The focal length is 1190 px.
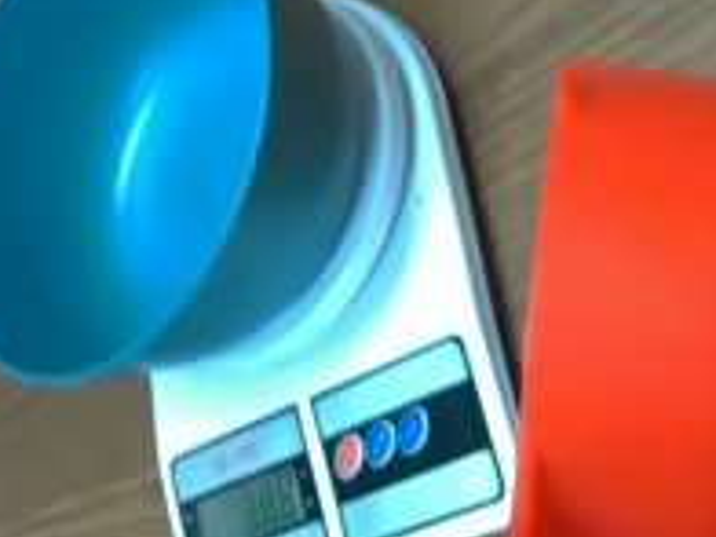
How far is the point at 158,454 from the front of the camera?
0.500m

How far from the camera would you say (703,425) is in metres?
0.103

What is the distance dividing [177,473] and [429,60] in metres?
0.180

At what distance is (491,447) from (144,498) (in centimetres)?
18.6

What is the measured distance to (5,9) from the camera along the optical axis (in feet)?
1.448

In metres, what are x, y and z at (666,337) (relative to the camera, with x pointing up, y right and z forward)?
(-0.006, 0.028, 0.104)

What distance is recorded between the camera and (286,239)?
36.8 cm

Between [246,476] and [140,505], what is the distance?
8.4cm

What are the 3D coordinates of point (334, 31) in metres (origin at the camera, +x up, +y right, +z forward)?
(0.077, -0.006, 0.390)

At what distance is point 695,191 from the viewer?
108 millimetres

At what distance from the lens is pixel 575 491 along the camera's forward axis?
0.104 m

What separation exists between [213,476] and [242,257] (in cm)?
12.3

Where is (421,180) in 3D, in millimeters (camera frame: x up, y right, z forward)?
(30, 23, 403)

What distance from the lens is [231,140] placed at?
1.475 feet

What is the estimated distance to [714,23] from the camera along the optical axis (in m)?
0.367

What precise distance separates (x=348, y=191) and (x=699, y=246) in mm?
287

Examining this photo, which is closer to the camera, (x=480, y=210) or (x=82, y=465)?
(x=480, y=210)

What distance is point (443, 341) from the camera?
38.7 cm
